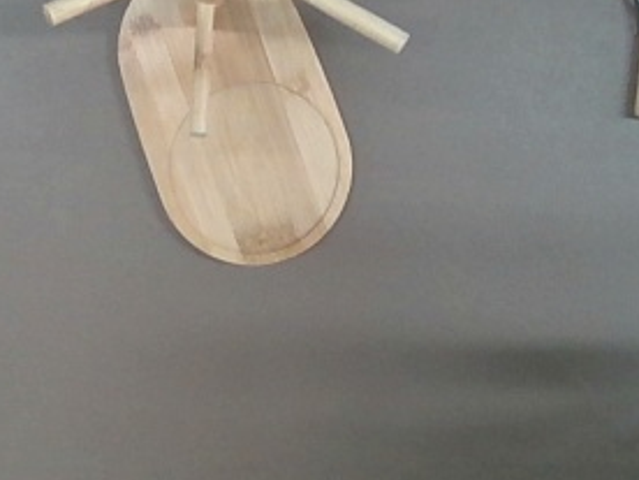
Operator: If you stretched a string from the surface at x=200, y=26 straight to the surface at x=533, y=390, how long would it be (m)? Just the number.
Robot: 0.362
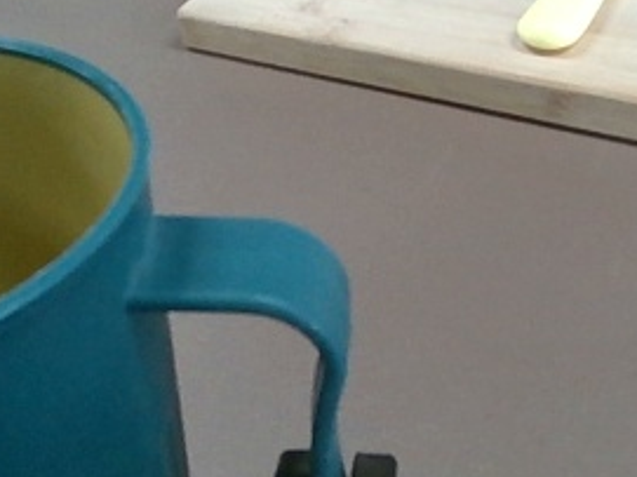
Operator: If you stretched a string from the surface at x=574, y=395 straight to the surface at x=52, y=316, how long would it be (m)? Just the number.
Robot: 0.151
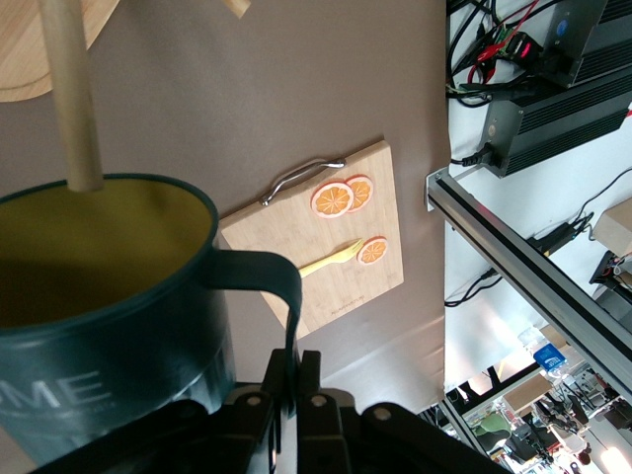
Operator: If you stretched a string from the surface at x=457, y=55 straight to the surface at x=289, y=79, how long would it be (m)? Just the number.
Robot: 0.224
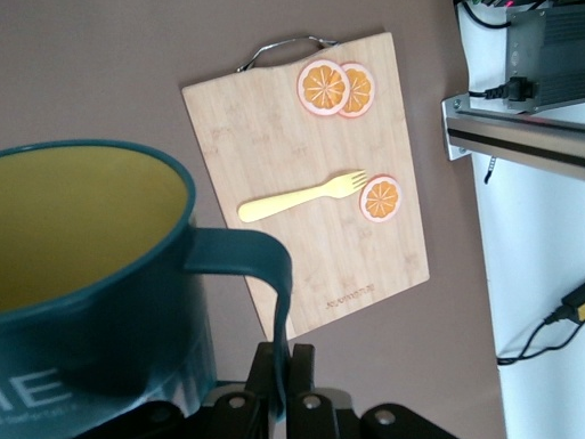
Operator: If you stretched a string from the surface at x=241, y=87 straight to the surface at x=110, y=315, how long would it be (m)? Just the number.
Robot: 0.387
